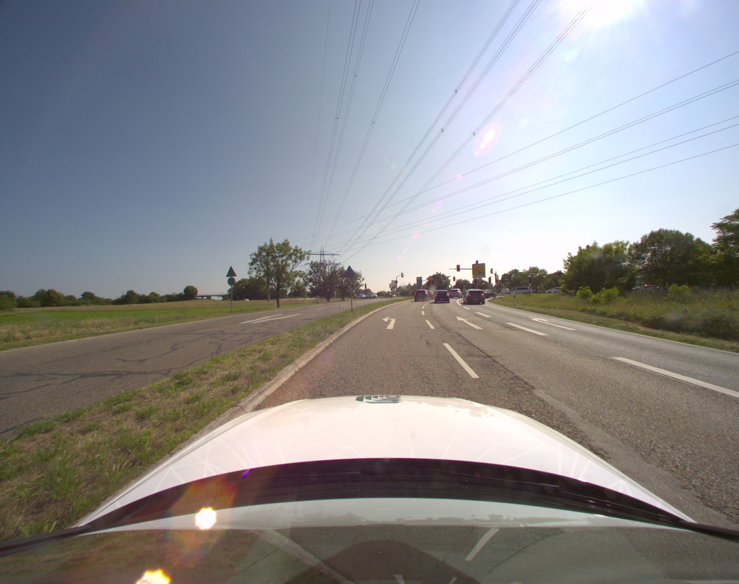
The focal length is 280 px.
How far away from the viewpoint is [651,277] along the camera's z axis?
122ft

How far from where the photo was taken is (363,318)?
47.3 ft

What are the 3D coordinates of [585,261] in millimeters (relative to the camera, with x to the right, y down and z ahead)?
(27184, -3713, 35602)

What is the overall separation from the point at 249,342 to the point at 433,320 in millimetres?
8410

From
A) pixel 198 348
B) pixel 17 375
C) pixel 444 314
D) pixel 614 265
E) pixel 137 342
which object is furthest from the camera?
pixel 614 265

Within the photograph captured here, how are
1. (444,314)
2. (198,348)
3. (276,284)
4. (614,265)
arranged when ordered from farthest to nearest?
(614,265) > (276,284) > (444,314) > (198,348)

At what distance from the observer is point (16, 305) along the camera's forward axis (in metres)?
67.0

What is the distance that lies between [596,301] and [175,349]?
23.1 metres

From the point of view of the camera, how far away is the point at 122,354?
22.9ft

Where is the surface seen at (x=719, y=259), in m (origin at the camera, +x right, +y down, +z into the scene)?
(35.63, -3.11, 28.55)

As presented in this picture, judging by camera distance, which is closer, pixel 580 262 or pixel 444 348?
pixel 444 348

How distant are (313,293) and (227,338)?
103 ft

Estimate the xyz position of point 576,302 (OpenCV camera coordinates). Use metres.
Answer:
(14.96, 0.92, 20.53)

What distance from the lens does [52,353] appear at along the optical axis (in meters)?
7.29

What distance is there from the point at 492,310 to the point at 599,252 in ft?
88.1

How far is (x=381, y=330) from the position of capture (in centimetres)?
1047

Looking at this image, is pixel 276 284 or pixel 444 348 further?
pixel 276 284

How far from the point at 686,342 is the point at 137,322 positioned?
72.2 ft

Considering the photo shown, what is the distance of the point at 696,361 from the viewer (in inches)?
222

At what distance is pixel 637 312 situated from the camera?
480 inches

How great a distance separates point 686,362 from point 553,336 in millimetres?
3009

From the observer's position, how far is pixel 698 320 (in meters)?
9.85

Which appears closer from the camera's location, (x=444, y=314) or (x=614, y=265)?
(x=444, y=314)
